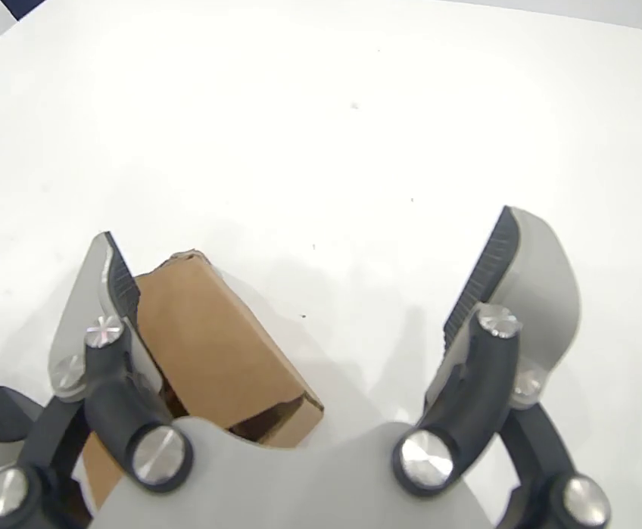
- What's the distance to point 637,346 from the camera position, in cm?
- 21.3 centimetres
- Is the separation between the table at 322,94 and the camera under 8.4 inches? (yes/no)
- no
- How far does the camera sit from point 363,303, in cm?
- 23.1 centimetres
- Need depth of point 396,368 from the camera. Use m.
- 0.214 metres
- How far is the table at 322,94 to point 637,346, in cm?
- 27.4 centimetres
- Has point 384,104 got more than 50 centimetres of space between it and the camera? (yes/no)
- no
